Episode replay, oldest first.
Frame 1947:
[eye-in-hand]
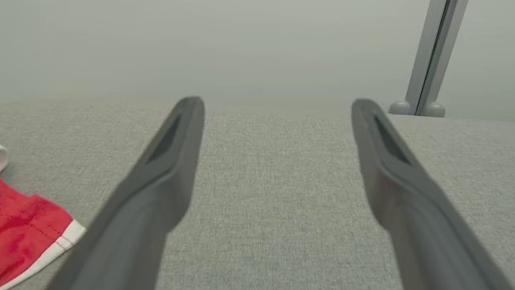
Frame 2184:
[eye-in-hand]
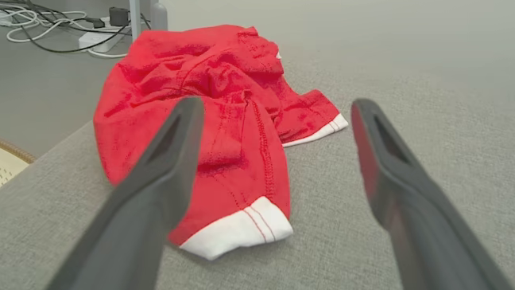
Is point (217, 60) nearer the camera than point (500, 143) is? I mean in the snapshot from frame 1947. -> No
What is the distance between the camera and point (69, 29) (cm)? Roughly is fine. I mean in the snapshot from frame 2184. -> About 142 centimeters
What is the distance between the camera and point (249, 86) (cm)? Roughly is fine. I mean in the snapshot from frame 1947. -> About 75 centimeters
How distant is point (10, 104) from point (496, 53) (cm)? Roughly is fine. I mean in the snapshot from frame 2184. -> About 117 centimeters
